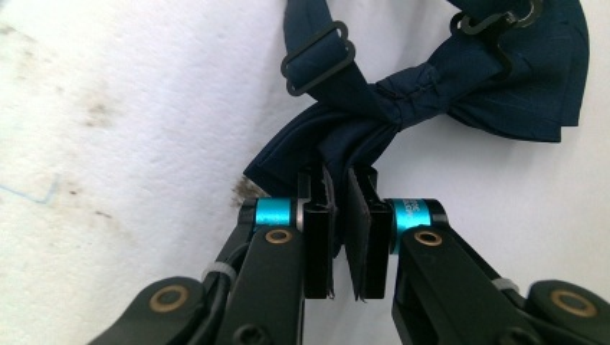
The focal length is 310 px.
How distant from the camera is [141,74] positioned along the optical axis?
0.126 metres

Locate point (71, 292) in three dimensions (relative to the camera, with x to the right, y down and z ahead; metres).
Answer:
(-0.092, 0.048, 0.122)

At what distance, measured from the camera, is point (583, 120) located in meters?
0.109

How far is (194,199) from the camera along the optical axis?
0.400 feet

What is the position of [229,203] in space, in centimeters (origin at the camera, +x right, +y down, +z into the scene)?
(-2.9, 1.3, 12.1)

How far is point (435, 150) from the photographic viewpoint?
11.9cm

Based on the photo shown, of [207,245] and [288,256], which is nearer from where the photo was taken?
[288,256]

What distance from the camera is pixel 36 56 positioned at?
0.421 ft

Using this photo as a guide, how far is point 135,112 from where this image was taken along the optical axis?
125mm

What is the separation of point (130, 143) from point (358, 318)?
113 millimetres

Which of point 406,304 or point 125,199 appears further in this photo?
point 125,199

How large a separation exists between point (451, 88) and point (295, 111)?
0.049m

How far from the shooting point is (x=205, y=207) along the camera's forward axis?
0.121 metres

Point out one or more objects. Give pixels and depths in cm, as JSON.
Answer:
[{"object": "firmer central knot", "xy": [397, 108], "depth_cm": 9.7}]

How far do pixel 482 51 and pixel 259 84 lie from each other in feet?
0.253

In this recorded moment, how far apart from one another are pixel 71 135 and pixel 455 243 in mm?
144

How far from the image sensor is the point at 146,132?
12.4 centimetres

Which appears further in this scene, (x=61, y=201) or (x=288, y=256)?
(x=61, y=201)
